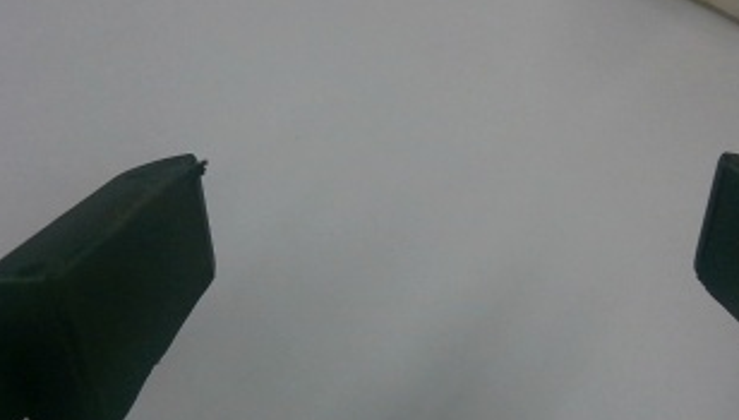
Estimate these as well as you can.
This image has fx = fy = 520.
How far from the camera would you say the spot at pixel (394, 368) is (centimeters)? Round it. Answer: Somewhere near 18 cm.
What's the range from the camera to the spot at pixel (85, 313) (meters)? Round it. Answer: Maybe 0.06 m.
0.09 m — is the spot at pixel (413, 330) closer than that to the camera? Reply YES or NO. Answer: NO
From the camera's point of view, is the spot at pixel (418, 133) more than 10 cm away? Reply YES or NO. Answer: YES
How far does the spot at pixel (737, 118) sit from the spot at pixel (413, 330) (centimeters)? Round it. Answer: Around 23 cm, point to point.
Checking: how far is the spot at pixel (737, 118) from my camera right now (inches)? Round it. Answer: I'd estimate 11 in.
